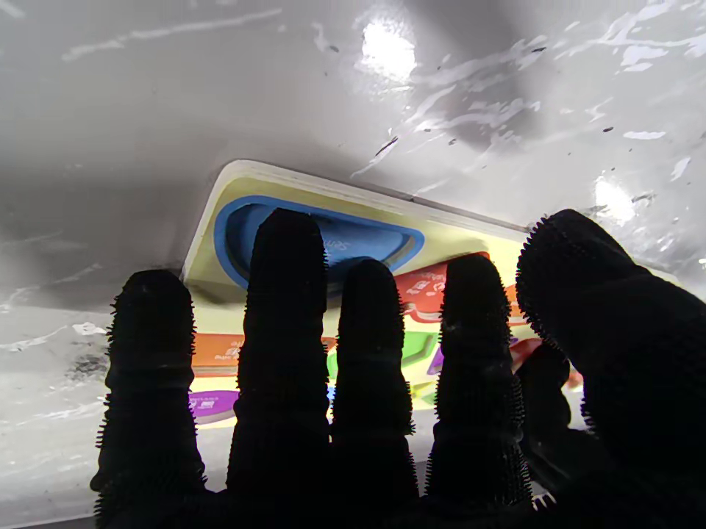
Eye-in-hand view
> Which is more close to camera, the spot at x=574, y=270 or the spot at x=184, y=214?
The spot at x=574, y=270.
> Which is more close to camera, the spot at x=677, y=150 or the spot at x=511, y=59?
The spot at x=511, y=59.
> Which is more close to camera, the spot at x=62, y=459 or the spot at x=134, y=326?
The spot at x=134, y=326.
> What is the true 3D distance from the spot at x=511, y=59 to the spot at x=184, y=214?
About 78 millimeters, straight-line.
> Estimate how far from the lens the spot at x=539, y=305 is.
Around 76 millimeters.
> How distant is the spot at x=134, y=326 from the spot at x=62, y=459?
Straight line: 199 millimeters.
